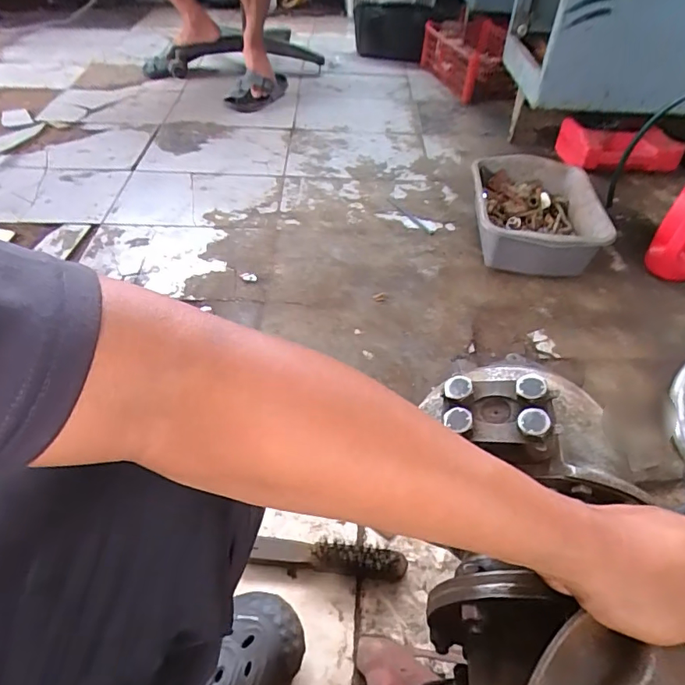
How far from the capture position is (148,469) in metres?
0.228

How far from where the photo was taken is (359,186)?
1139mm

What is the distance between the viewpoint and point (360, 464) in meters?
0.218

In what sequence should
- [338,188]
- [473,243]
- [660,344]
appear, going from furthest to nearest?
[338,188] → [473,243] → [660,344]

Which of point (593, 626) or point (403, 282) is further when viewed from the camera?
point (403, 282)

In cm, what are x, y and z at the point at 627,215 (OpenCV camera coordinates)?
(63.1, -28.0, 108.2)

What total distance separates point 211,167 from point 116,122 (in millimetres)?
298

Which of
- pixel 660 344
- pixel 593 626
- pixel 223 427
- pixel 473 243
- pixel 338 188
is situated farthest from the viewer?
pixel 338 188

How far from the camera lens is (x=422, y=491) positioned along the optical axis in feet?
0.744

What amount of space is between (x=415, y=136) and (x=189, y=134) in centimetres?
56.9

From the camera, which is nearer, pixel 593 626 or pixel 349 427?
pixel 349 427

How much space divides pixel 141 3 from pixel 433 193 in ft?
3.794

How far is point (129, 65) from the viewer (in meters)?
1.384

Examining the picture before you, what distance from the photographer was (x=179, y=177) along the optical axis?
3.739 ft

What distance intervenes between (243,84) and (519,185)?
29.36 inches

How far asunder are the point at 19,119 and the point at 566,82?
127.9 centimetres

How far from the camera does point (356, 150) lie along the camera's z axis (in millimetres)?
1234

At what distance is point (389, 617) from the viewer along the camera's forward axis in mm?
590

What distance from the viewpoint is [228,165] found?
3.755ft

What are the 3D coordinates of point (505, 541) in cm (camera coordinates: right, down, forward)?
(8.0, 9.7, 23.9)

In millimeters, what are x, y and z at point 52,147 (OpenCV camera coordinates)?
(-684, -461, 1155)

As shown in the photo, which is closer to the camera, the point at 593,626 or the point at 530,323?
the point at 593,626

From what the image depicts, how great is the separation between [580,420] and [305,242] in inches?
30.86
